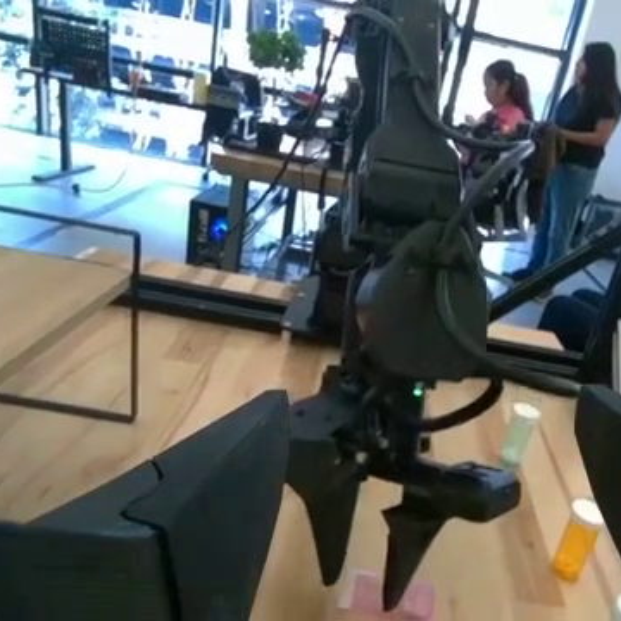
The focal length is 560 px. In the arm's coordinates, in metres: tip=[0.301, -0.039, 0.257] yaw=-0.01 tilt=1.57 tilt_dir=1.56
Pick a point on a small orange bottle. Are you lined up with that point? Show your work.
Small orange bottle: at (585, 525)
Going straight down, the gripper lands: below the image
Error right in the image ≈ 0.189 m
Error up in the image ≈ 0.246 m
Image right, in the arm's axes = (cos(yaw), sin(yaw)) = (cos(-0.01), sin(-0.01)) = (1.000, -0.010)
Image up, in the arm's axes = (-sin(yaw), cos(yaw)) = (0.010, 1.000)
Move = error right · image right + error up · image up = 0.189 · (1.000, -0.010) + 0.246 · (0.010, 1.000) = (0.191, 0.244) m
Goal = tip + move = (0.301, -0.039) + (0.191, 0.244) = (0.492, 0.205) m
Distance to move = √(0.191² + 0.244²) = 0.310 m
Lined up (within 0.02 m)? 0.310 ≥ 0.02, so no
